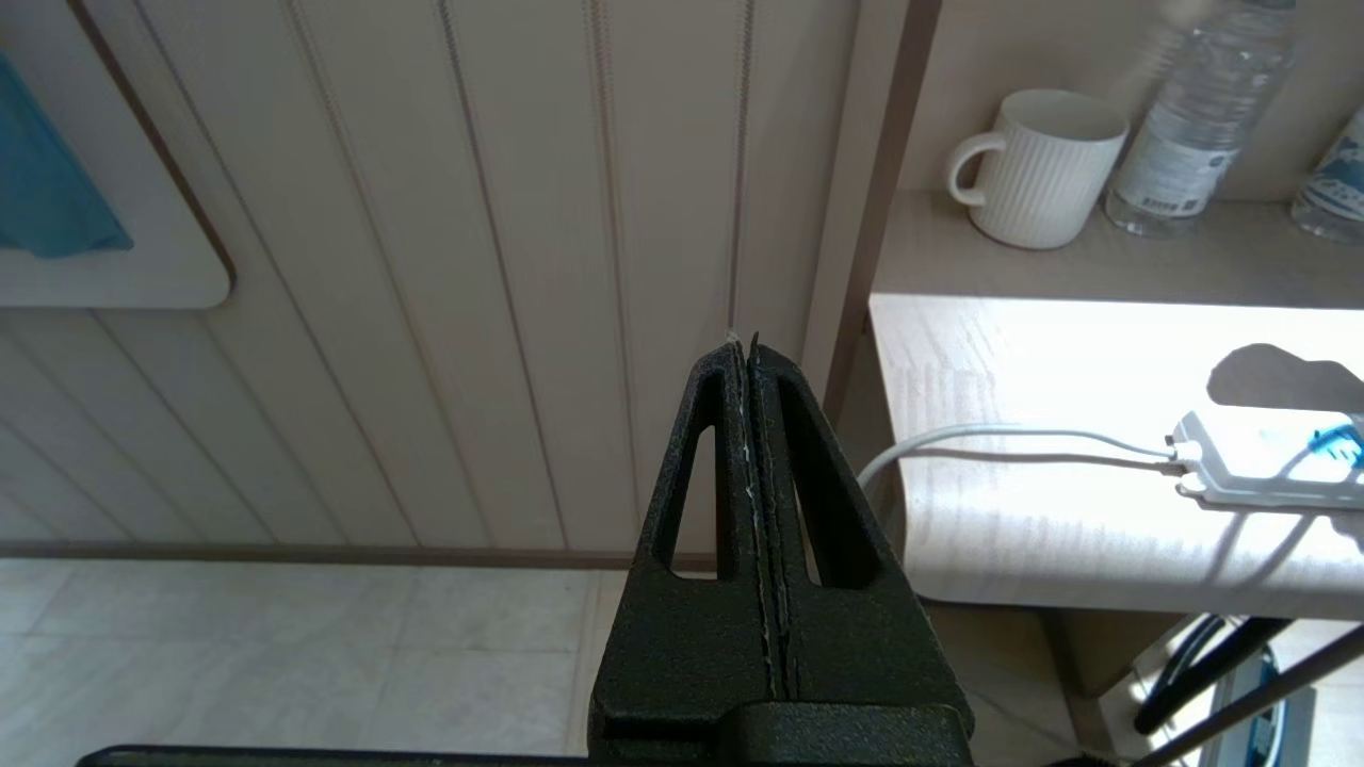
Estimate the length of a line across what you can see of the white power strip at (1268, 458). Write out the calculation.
Physical size ≈ 5.4 cm
Edge pixels: (1267, 505), (1270, 409)
Apparent size = √((1270 - 1267)² + (505 - 409)²) = 96 px
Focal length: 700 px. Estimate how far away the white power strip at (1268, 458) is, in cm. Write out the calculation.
Depth = focal length · physical size / apparent size = 700 · 5.4 / 96 = 39.4 cm
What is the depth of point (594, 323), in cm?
74.5
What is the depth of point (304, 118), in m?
0.581
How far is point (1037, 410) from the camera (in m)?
0.419
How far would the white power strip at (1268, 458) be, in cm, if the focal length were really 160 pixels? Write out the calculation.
Depth = focal length · physical size / apparent size = 160 · 5.4 / 96 = 9.0 cm
